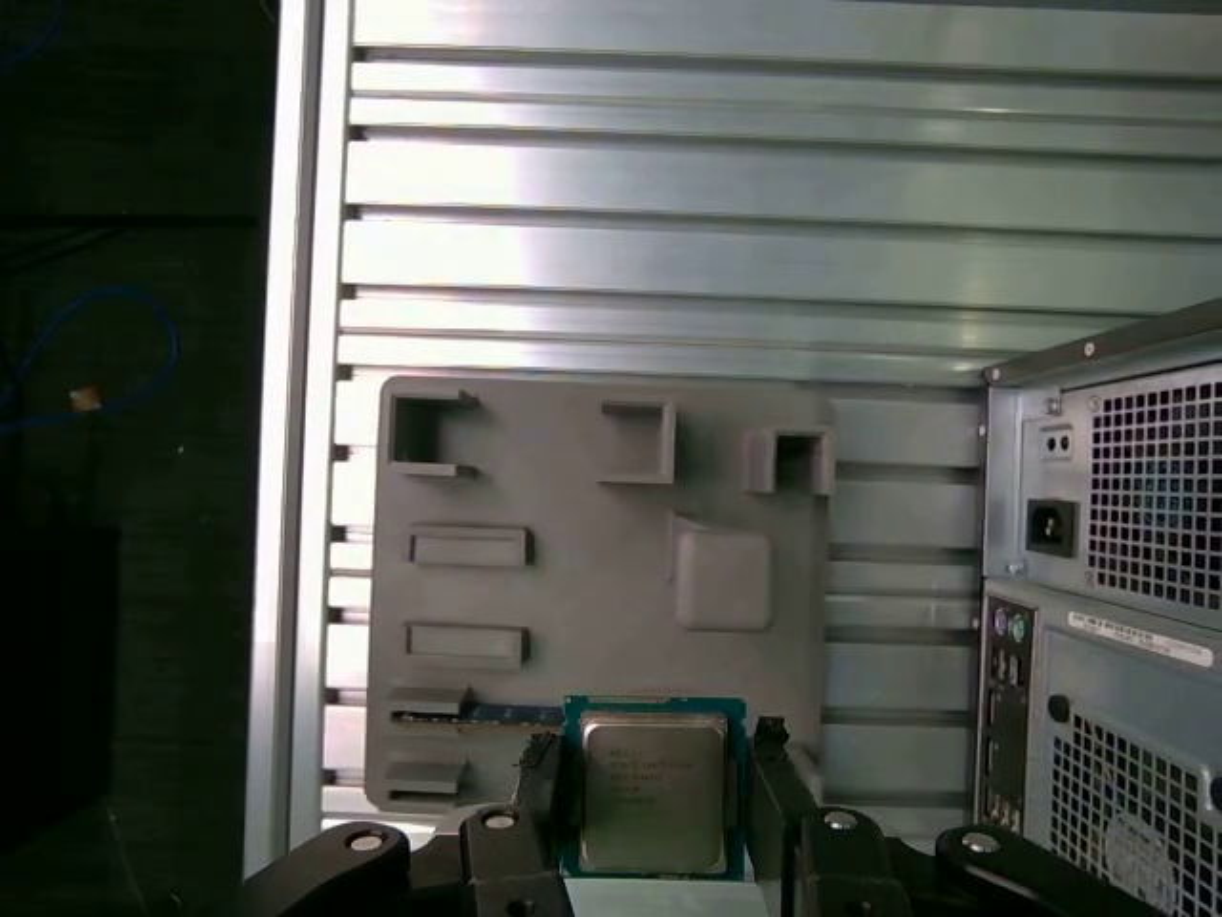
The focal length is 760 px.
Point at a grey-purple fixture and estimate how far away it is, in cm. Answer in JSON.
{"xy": [575, 574], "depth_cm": 36.4}
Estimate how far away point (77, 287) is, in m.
1.239
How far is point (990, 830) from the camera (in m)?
0.109
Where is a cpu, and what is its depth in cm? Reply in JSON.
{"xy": [653, 788], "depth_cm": 15.1}
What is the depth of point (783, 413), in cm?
36.7
